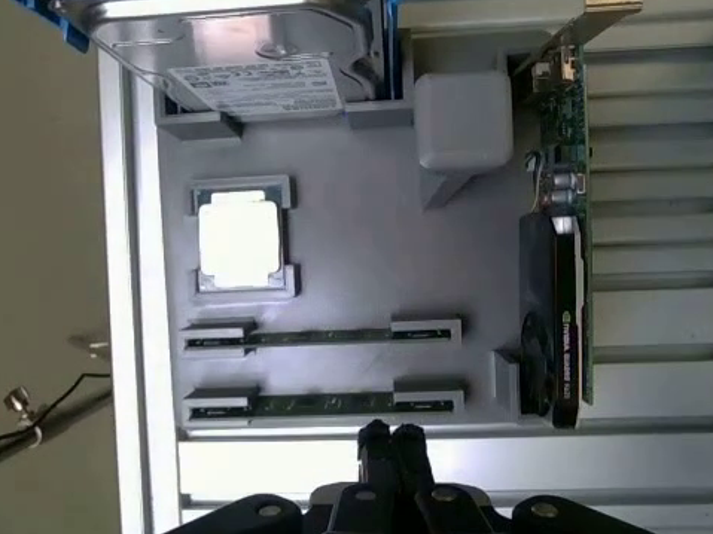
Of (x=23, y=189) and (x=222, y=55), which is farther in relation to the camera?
(x=23, y=189)

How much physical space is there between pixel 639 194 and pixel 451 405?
0.15m

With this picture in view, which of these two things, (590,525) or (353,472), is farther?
(353,472)

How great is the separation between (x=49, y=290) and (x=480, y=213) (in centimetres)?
114.1

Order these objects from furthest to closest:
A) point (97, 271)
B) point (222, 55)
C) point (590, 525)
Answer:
point (97, 271) → point (222, 55) → point (590, 525)

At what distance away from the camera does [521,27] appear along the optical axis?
1.042 ft

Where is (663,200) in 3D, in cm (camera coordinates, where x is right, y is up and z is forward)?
(16.4, 3.6, 31.5)

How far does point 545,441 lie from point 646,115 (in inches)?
7.22

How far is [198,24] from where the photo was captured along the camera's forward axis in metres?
0.18

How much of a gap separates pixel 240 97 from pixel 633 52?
0.21 m

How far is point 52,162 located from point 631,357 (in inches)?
47.67

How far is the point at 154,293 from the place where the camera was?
1.081 feet

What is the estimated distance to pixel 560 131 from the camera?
0.25 metres

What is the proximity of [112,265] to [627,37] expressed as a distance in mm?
308

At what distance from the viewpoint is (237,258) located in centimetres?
30.5

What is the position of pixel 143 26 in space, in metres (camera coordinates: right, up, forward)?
(-0.067, 0.076, 0.184)

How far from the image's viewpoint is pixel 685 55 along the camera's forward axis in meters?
0.31

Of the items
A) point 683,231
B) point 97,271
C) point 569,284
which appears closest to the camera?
point 569,284

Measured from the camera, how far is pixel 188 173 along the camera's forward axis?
1.052 feet

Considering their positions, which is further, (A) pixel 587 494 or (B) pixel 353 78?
(A) pixel 587 494

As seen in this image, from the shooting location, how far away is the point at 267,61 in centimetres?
21.8

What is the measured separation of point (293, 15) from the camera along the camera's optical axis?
0.592 feet

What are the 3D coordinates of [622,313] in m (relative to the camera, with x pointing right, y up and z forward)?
(0.144, -0.025, 0.317)
